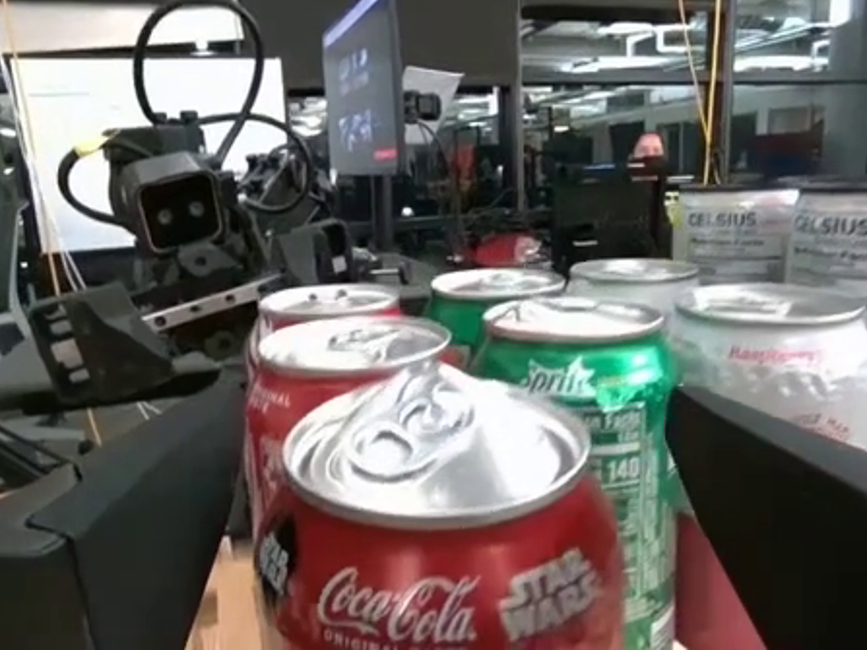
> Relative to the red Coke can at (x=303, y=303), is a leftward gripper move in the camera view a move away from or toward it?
Toward.
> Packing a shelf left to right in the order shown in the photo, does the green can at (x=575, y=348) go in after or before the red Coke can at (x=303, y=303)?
After.
